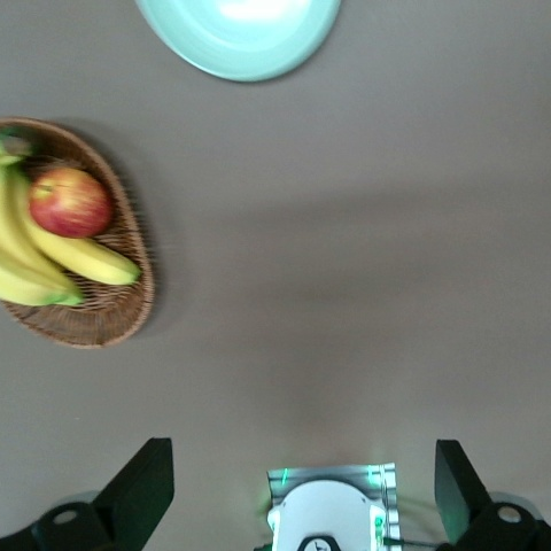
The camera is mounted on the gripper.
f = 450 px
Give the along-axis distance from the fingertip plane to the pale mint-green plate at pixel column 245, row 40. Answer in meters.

Roughly 0.308 m

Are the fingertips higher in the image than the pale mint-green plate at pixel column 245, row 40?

No

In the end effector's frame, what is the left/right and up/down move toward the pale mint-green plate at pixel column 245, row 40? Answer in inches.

Left 3.2 in, up 11.0 in

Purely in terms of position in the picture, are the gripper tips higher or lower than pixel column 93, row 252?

Lower

